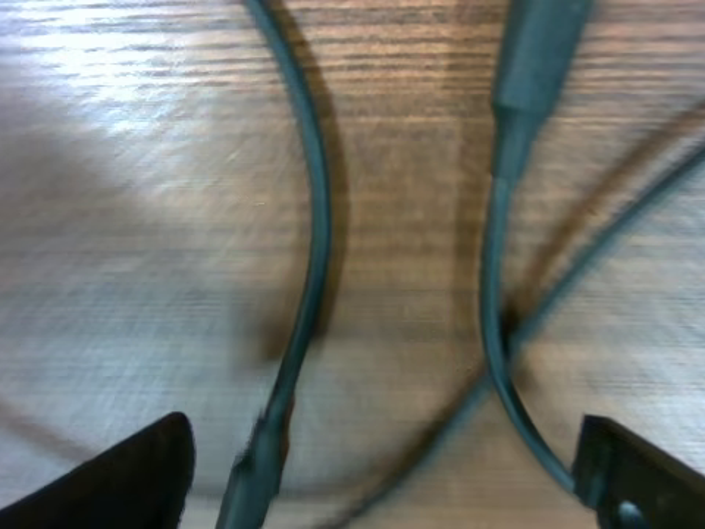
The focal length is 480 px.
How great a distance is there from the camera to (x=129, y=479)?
75 millimetres

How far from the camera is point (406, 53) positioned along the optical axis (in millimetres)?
91

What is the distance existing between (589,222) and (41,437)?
14.4 centimetres

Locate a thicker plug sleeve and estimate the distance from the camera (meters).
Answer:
[528, 66], 0.085 meters

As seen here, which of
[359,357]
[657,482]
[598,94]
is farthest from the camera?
[359,357]

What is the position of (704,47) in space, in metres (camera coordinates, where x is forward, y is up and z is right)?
(0.083, 0.041, 0.066)

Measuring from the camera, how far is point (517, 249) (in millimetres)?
99

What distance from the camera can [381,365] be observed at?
11.1 cm

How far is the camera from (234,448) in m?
0.12

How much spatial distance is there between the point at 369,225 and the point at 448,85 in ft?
0.10

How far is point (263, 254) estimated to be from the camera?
0.349 feet

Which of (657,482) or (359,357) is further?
(359,357)

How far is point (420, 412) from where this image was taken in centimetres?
11.3

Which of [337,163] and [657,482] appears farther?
[337,163]

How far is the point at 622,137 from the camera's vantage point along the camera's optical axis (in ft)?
0.29

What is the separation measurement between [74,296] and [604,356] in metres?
0.12

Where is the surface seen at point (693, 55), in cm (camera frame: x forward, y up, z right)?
(8.4, 4.0, 6.4)

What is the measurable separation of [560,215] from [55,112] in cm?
10.7
